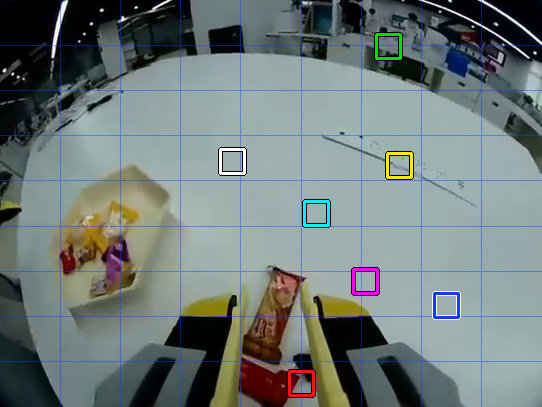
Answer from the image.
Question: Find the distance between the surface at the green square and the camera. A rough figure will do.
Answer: Approx. 144cm

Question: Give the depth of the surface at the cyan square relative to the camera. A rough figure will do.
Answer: Approx. 25cm

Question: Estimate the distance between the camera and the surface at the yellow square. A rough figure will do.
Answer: Approx. 29cm

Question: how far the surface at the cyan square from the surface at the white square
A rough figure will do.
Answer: Approx. 15cm

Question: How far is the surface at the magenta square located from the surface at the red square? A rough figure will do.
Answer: Approx. 11cm

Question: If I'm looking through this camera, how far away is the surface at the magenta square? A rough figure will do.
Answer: Approx. 19cm

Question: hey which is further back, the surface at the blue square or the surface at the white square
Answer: The surface at the white square

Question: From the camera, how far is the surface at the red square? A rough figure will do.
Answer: Approx. 13cm

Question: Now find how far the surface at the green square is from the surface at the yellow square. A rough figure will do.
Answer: Approx. 205cm

